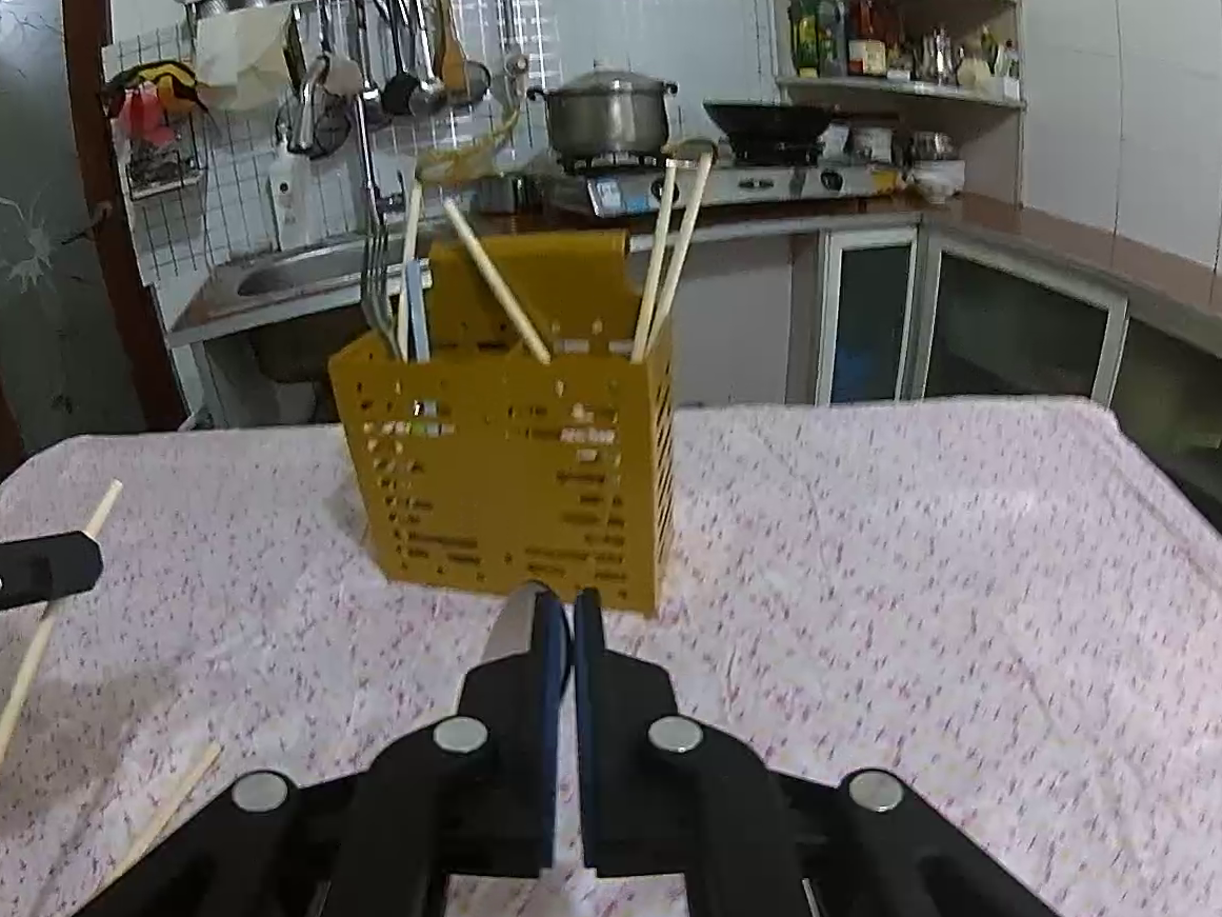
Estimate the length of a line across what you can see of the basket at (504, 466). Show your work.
Physical span: about 18.0 cm
Opposite edges: (501, 237), (501, 594)
Span in the image = 594 - 237 = 357 px
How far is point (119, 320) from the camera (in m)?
1.265
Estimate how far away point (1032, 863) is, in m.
0.148
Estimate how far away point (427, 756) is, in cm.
7.4
